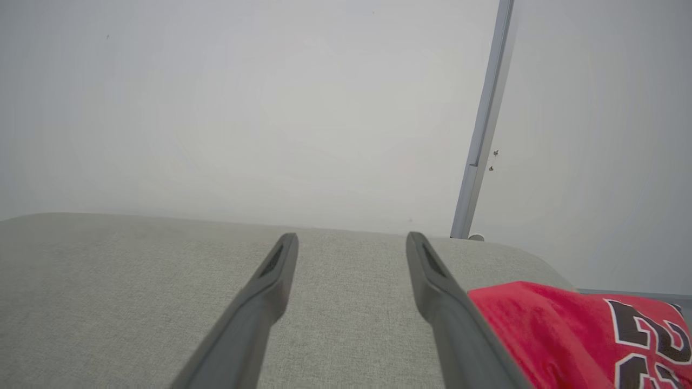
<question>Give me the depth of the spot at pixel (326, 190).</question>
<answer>about 25.2 inches</answer>
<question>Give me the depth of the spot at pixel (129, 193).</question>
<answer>about 25.7 inches</answer>
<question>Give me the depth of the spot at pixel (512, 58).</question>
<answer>about 21.5 inches</answer>
